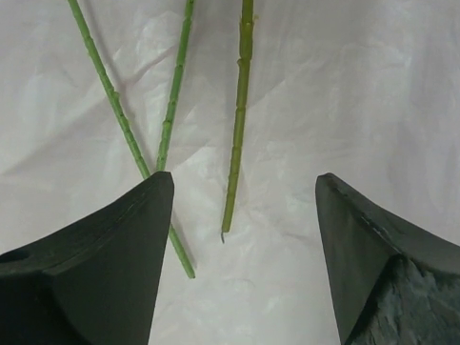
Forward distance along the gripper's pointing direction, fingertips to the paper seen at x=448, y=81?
Around 9.2 centimetres forward.
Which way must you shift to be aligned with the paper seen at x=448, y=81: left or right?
From what I can see, right.
